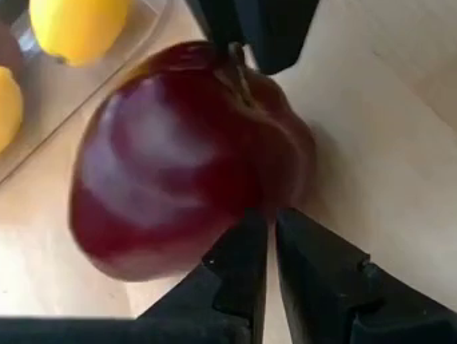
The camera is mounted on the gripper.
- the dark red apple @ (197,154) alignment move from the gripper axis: 20 millimeters to the left, 17 millimeters up
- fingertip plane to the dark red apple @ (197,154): 9 millimeters
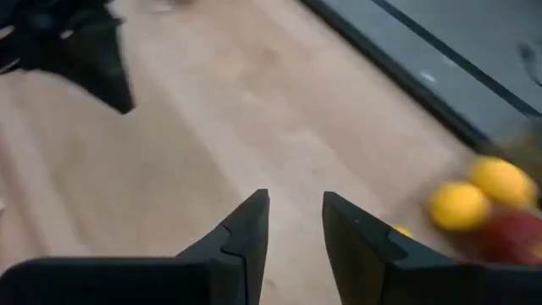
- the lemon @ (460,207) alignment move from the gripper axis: 199 millimeters to the right, 110 millimeters down
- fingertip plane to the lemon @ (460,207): 172 millimeters
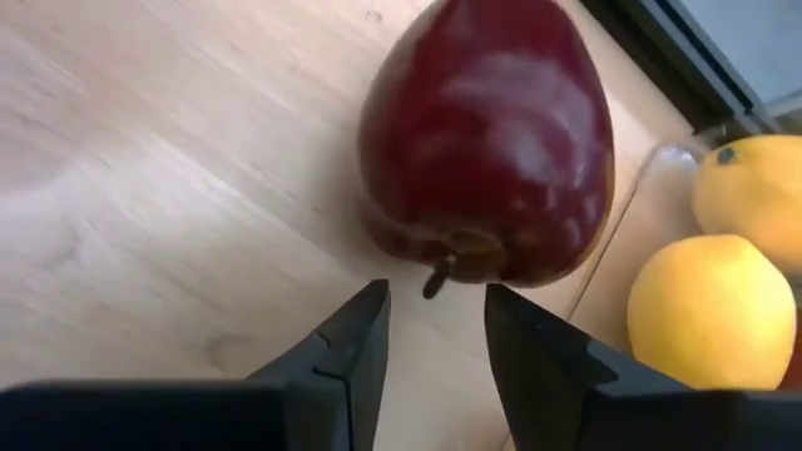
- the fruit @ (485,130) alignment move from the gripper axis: 6 millimeters to the right, 44 millimeters up
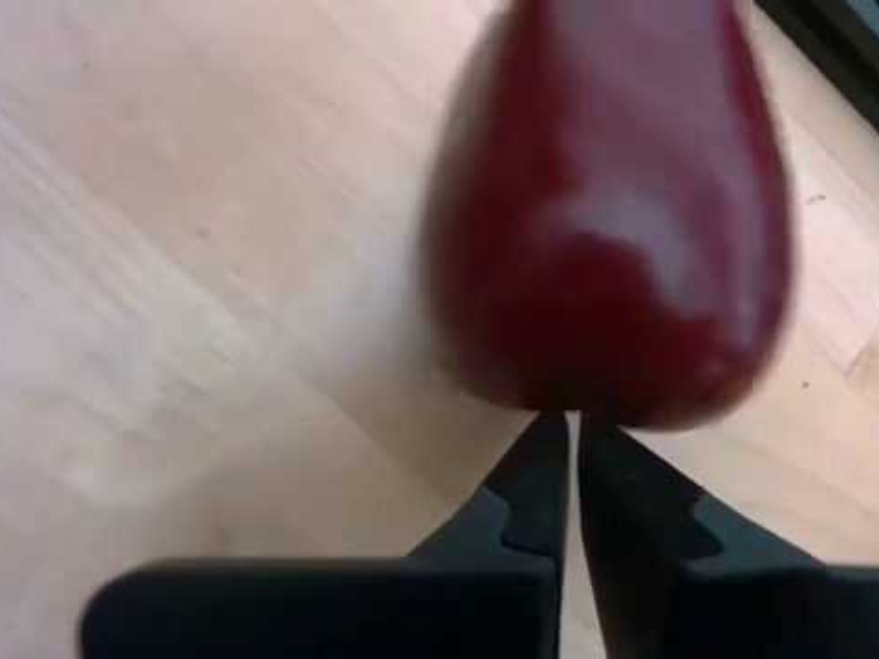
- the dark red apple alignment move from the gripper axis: 2 millimeters to the right, 37 millimeters up
